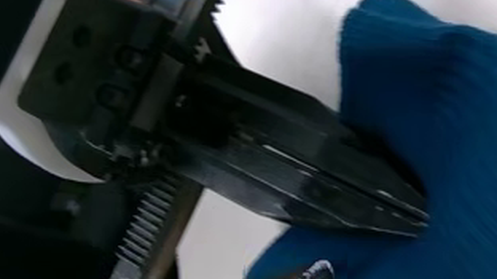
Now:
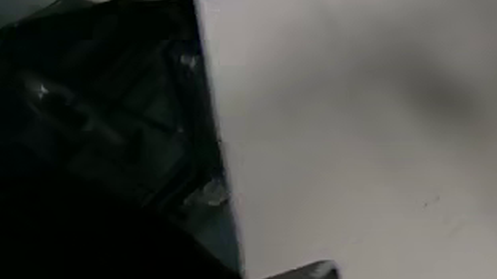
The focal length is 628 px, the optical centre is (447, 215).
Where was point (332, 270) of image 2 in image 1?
on the gripper
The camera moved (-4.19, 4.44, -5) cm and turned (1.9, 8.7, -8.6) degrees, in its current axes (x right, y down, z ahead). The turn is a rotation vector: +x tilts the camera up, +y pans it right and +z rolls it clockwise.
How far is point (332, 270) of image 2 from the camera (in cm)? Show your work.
In image 1: it moves with the camera, so can't triangulate
Depth: about 10.1 cm
